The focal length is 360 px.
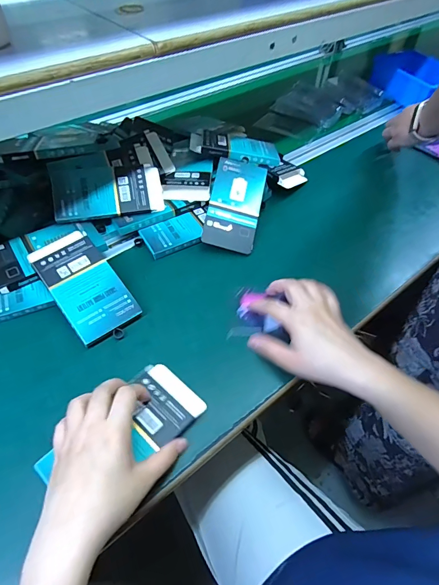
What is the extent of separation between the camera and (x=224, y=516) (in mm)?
444

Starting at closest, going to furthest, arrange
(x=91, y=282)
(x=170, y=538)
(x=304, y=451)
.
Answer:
(x=91, y=282), (x=170, y=538), (x=304, y=451)

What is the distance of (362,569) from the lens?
0.237 m

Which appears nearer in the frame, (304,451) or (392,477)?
(392,477)

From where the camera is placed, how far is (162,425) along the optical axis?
0.361 metres

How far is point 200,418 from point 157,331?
120 millimetres

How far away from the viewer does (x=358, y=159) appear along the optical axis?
0.694m

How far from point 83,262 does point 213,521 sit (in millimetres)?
372

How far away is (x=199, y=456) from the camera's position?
35.8 centimetres

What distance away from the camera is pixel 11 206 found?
52.5 cm

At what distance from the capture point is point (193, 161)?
0.624 m

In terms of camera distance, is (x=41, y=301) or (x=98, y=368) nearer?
(x=98, y=368)

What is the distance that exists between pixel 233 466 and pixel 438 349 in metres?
0.353

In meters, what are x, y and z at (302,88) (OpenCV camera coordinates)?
(0.187, -0.459, 0.797)

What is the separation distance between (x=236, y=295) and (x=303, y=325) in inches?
4.68

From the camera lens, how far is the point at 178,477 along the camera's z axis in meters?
0.344

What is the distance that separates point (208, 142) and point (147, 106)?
1.122 ft

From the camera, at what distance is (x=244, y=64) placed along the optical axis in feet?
1.781

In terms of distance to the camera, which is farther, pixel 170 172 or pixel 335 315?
pixel 170 172

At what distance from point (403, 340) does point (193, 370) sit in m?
0.419

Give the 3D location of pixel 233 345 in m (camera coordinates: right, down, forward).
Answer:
(0.017, 0.064, 0.430)

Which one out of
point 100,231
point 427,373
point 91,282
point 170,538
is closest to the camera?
point 91,282

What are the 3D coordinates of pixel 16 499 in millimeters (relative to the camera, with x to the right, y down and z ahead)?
(-190, 194, 333)
